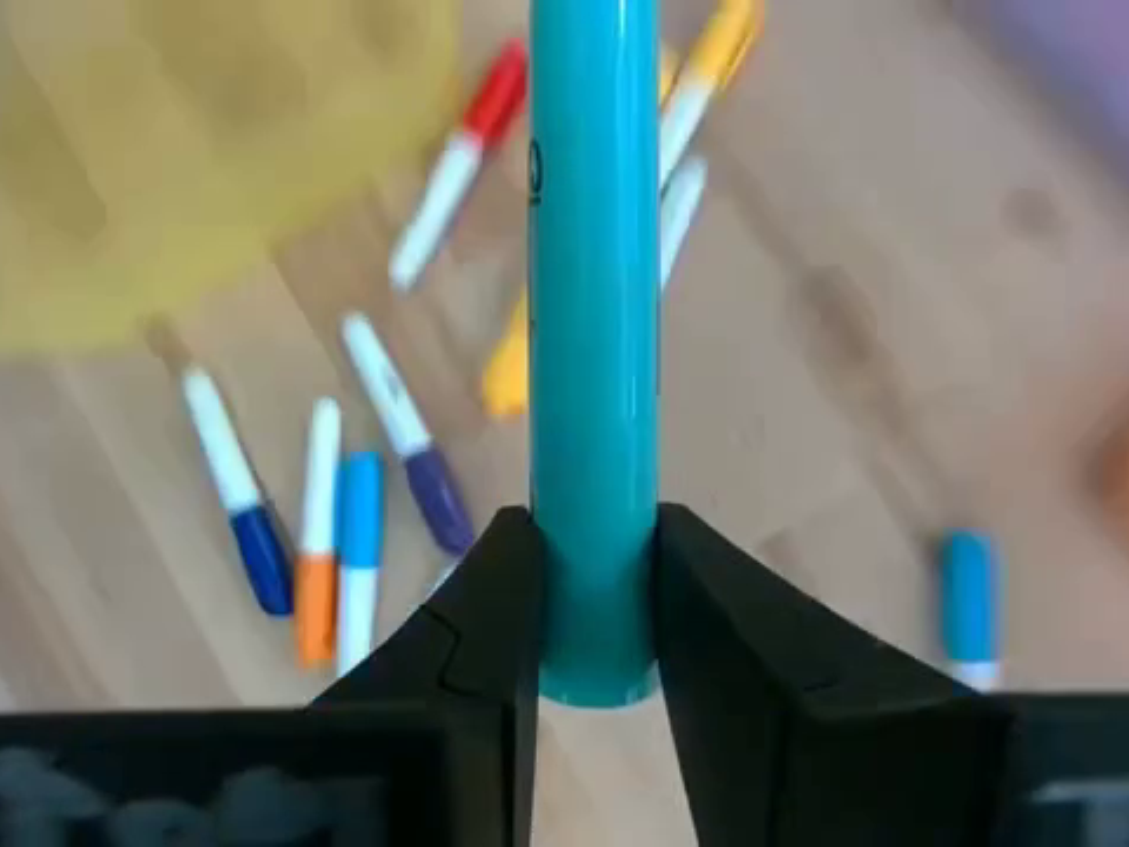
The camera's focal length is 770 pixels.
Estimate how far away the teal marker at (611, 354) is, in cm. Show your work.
True span ≈ 1.6 cm
Edge pixels: (530, 354), (657, 354)
Apparent span = 657 − 530 = 127 px
Depth = focal length × true span / apparent span = 770 × 1.6 / 127 = 9.7 cm
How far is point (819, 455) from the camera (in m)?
0.241
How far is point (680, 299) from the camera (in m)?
0.248
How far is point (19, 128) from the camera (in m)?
0.280
